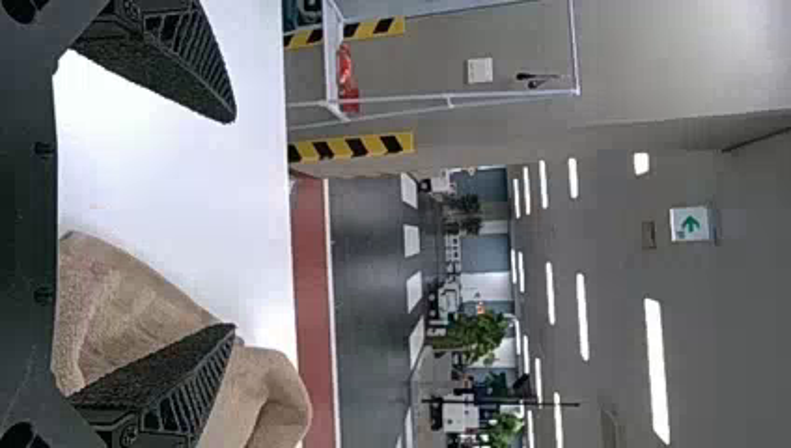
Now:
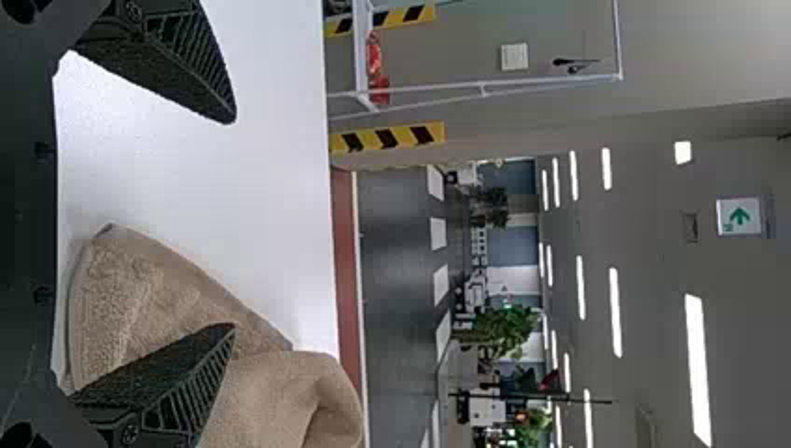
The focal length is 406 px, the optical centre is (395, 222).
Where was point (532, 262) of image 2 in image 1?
[505, 269]
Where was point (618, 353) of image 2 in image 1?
[585, 357]
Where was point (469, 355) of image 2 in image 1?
[442, 361]
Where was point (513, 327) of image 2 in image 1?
[486, 333]
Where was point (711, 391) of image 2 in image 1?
[669, 390]
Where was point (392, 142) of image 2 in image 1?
[362, 151]
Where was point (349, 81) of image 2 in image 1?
[319, 90]
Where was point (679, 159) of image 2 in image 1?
[638, 170]
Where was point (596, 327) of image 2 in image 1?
[564, 332]
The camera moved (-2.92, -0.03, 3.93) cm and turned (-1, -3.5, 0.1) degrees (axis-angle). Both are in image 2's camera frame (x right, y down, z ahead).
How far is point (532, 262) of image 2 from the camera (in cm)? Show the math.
Match in image 1: (505, 269)
Lens distortion: small
With the camera's turn undone = (505, 269) rotated by (1, 3.5, -0.1) degrees = (532, 262)
Disparity in x = 532 − 532 = 0 px, too small to triangulate
Depth ≈ 903.2 cm
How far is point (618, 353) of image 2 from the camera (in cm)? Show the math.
Match in image 1: (585, 357)
Lens distortion: small
With the camera's turn undone = (585, 357) rotated by (1, 3.5, -0.1) degrees = (615, 353)
Disparity in x = 615 − 618 = -3 px, too small to triangulate
Depth ≈ 577.0 cm
